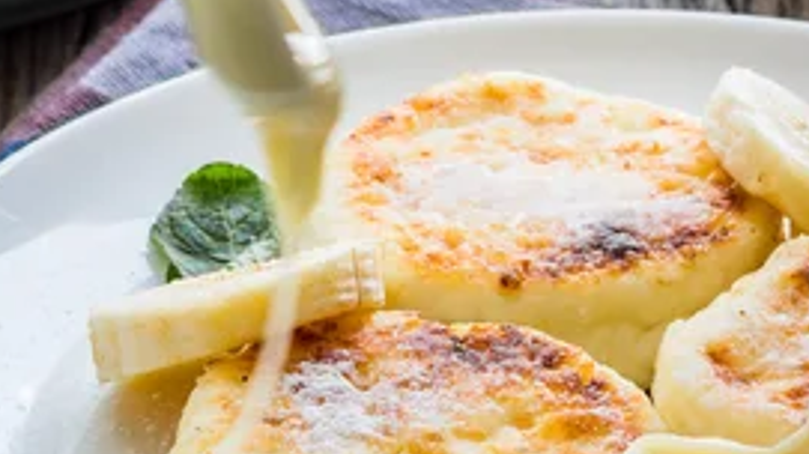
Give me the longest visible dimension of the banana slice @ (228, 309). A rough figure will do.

42 mm

